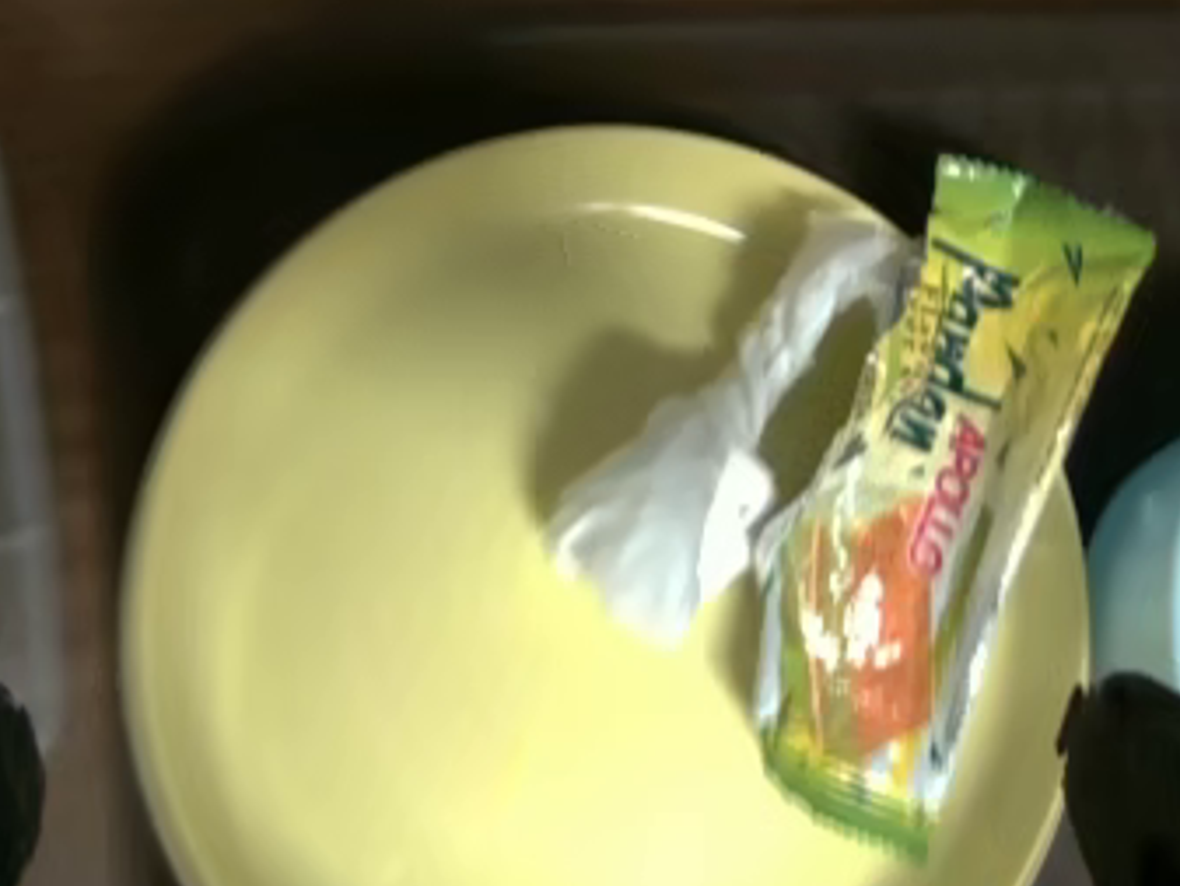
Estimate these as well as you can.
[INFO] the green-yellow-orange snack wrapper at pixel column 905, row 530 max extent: 13.1 cm.
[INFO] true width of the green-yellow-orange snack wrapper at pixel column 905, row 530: 4.2 cm.
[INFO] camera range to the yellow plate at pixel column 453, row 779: 22.2 cm.
